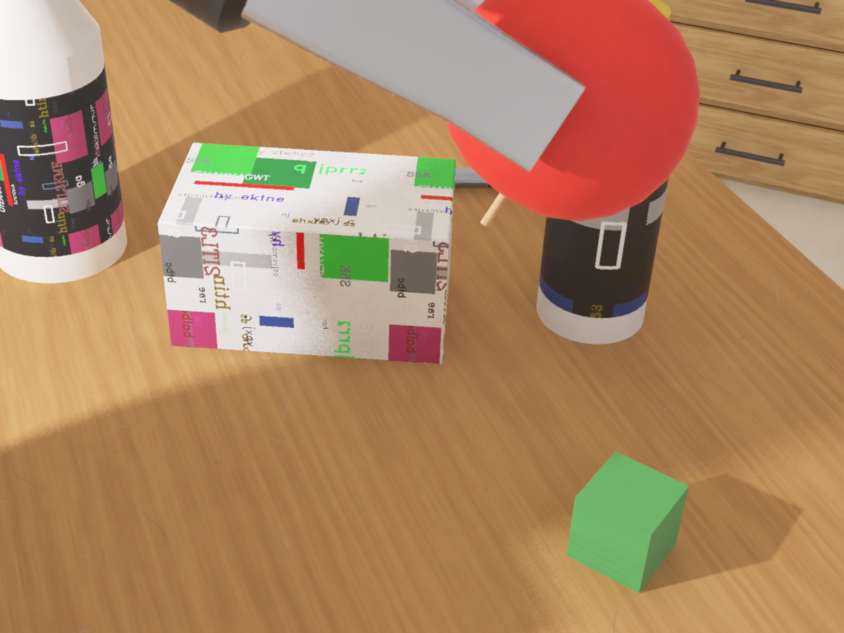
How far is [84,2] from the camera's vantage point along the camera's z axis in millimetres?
866

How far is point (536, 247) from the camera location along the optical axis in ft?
2.091

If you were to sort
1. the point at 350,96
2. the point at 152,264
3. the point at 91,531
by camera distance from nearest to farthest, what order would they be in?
the point at 91,531 → the point at 152,264 → the point at 350,96

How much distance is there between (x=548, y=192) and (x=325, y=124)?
1.469 feet

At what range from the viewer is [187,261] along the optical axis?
53.3 centimetres

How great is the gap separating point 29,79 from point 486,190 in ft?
0.832

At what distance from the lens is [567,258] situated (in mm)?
553

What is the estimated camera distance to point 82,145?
1.853 ft

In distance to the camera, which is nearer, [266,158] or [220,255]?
[220,255]

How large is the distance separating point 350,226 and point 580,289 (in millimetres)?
110

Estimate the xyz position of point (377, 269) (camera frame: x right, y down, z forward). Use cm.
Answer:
(-1.9, -2.0, 52.9)

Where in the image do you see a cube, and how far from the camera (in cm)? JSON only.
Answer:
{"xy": [626, 521], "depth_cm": 44.2}

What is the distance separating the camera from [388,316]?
543 mm

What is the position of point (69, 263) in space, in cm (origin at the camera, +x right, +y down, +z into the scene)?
(-16.8, -2.5, 59.4)

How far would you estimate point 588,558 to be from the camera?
1.517 feet

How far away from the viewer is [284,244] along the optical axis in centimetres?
52.4

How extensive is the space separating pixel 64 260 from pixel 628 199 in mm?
358

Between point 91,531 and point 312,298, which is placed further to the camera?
point 312,298
